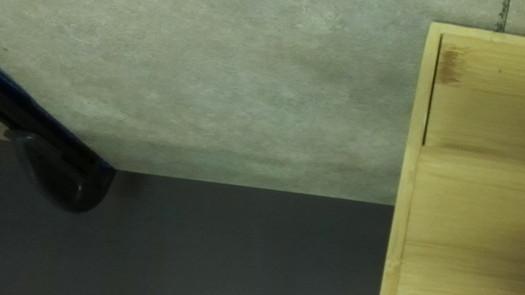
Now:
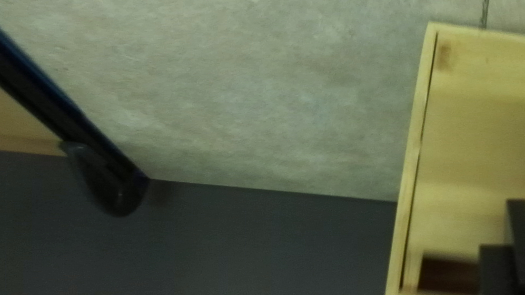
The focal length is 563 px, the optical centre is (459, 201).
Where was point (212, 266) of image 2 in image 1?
[184, 269]
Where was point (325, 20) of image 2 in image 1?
[310, 6]
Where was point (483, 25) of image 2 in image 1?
[501, 22]
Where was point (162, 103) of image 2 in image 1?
[122, 92]
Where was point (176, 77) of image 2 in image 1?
[136, 64]
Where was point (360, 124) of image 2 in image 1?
[352, 124]
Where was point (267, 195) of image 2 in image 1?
[247, 192]
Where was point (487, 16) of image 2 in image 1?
[509, 9]
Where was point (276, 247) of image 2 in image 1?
[256, 250]
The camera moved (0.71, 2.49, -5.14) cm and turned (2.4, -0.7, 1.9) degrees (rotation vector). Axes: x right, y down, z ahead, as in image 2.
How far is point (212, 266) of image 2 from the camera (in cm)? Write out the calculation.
Same point in image 1: (184, 269)
Lens distortion: small
With the camera's turn undone = (184, 269) rotated by (-2.4, 0.7, -1.9) degrees = (194, 302)
Parallax in y = 302 − 266 = 36 px
Pixels from centre = 302 − 201 = 101 px
Depth = (focal length × move down − pixels from centre × move ahead) ÷ parallax = (563 × 2.49 − 101 × (-5.14)) ÷ 36 = (1401.87 − (-519.14)) ÷ 36 = 1921.01 ÷ 36 = 53.4 cm
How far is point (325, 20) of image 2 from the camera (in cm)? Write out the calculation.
Same point in image 1: (310, 6)
Lens distortion: small
With the camera's turn undone = (310, 6) rotated by (-2.4, 0.7, -1.9) degrees = (313, 37)
Parallax in y = 37 − 20 = 17 px
Pixels from centre = 37 − 201 = -164 px
Depth = (focal length × move down − pixels from centre × move ahead) ÷ parallax = (563 × 2.49 − (-164) × (-5.14)) ÷ 17 = (1401.87 − 842.96) ÷ 17 = 558.91 ÷ 17 = 32.9 cm
